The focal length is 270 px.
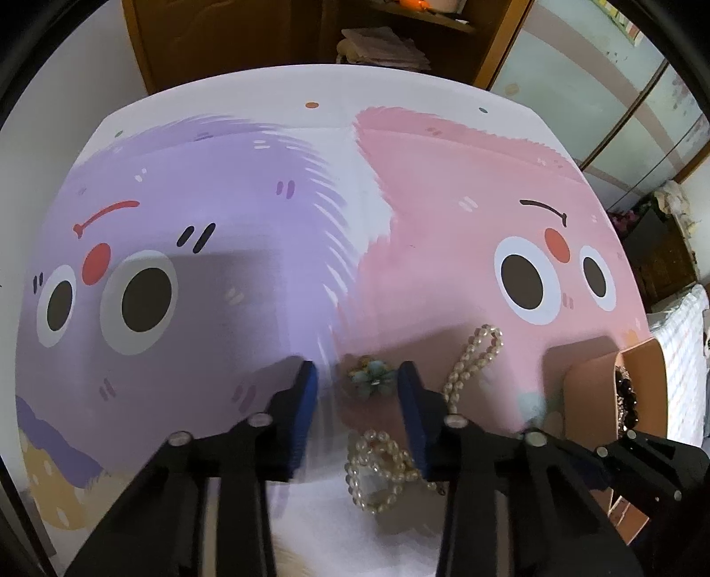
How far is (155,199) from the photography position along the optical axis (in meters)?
0.153

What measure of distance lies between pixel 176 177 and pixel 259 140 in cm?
7.1

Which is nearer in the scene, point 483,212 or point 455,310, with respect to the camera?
point 455,310

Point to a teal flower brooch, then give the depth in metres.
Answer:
(371, 377), 0.130 metres

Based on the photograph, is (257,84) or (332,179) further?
(257,84)

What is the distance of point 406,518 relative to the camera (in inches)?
4.28

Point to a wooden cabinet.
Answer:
(310,35)

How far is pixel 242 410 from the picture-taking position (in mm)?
119

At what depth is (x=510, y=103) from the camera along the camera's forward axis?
0.285m

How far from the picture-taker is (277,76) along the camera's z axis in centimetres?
22.3

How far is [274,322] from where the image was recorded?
0.447ft

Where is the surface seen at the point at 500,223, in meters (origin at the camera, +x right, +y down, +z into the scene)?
(0.113, -0.059, 0.181)

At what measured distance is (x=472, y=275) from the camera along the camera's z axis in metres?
0.161

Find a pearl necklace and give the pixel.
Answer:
[471, 364]

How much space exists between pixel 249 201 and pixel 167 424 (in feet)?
0.468

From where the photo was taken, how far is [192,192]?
15.8 cm

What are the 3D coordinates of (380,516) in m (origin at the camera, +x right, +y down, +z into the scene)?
(0.014, 0.110, 0.108)

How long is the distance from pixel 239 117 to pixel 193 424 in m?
0.243

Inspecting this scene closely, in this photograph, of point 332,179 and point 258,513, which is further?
point 332,179

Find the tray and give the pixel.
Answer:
[643, 355]

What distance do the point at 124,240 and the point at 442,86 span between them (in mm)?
380
